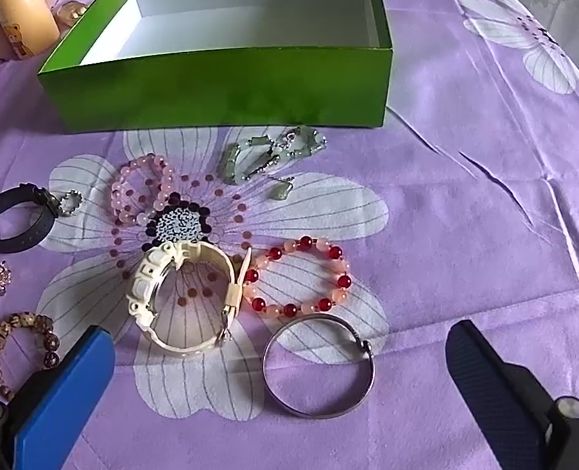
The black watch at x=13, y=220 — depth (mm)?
273

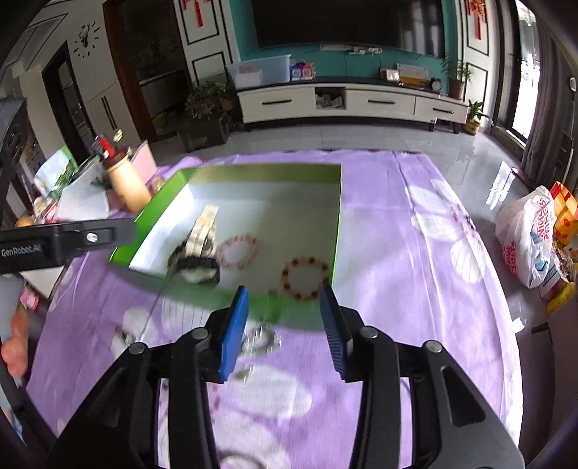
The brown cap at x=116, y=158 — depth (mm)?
333

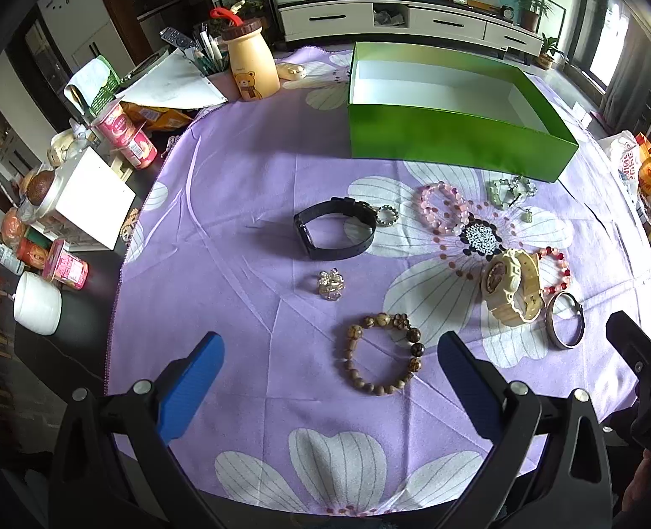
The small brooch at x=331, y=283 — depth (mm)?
208

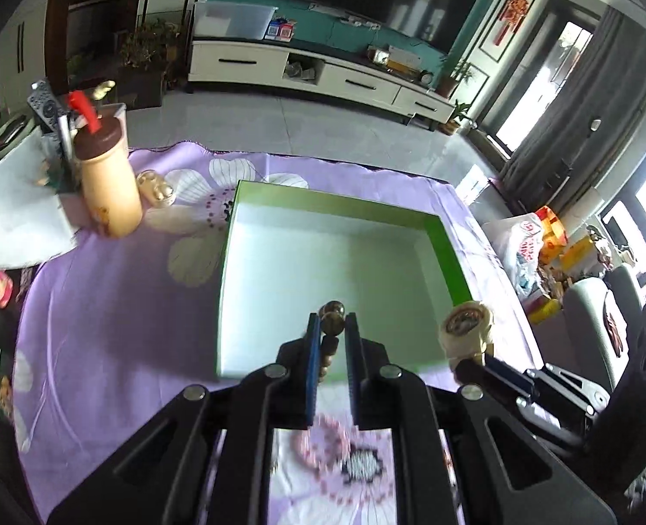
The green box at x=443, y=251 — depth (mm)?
340

